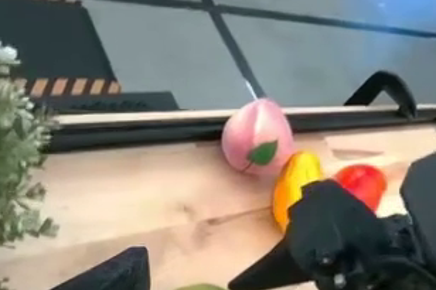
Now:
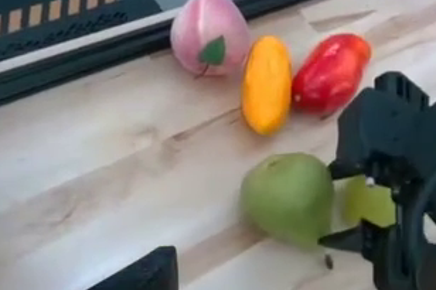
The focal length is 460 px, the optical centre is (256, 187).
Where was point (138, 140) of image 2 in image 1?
[175, 216]
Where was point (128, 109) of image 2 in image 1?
[170, 185]
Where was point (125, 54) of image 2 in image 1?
[176, 137]
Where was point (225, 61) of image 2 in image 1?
[271, 163]
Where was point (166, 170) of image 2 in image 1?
[197, 249]
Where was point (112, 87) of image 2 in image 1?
[159, 162]
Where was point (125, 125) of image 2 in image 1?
[166, 199]
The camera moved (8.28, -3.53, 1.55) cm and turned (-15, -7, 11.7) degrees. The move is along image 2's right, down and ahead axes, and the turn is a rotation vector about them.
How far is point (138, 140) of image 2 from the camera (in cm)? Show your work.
Same point in image 1: (175, 216)
Lens distortion: small
With the camera's turn undone = (175, 216) rotated by (15, 7, -11.7) degrees = (226, 106)
Disparity in x = 226 - 138 = 88 px
Pixels from centre = 226 - 256 = -30 px
Depth = (focal length * move right - pixels from centre * move ahead) / disparity = (460 * 8.28 - (-30) * 1.55) / 88 = (3808.8 - (-46.5)) / 88 = 3855.3 / 88 = 43.8 cm
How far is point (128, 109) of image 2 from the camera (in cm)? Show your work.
Same point in image 1: (170, 185)
Lens distortion: small
With the camera's turn undone = (170, 185) rotated by (15, 7, -11.7) degrees = (214, 76)
Disparity in x = 214 - 128 = 86 px
Pixels from centre = 214 - 256 = -42 px
Depth = (focal length * move right - pixels from centre * move ahead) / disparity = (460 * 8.28 - (-42) * 1.55) / 86 = (3808.8 - (-65.1)) / 86 = 3873.9 / 86 = 45.0 cm
